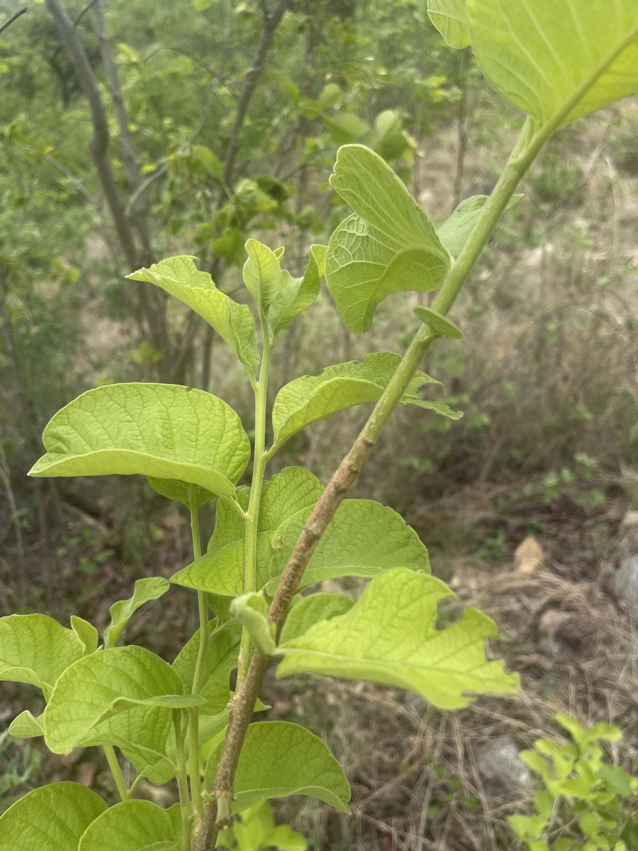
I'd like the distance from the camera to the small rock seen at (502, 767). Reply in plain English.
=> From the lens, the small rock seen at (502, 767) is about 120.3 centimeters away.
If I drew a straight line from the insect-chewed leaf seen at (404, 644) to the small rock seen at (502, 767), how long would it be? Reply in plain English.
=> The actual distance between the insect-chewed leaf seen at (404, 644) and the small rock seen at (502, 767) is close to 114.5 centimeters.
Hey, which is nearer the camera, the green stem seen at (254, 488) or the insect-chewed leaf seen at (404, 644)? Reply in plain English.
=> In the depth comparison of the green stem seen at (254, 488) and the insect-chewed leaf seen at (404, 644), the closer one is the insect-chewed leaf.
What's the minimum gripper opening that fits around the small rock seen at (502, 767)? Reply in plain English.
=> The small rock seen at (502, 767) is approximately 9.6 centimeters in width.
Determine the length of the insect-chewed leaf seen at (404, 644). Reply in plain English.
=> The physical length of the insect-chewed leaf seen at (404, 644) comes to roughly 8.0 centimeters.
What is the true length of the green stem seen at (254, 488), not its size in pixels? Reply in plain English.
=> The longest visible dimension of the green stem seen at (254, 488) is 17.2 centimeters.
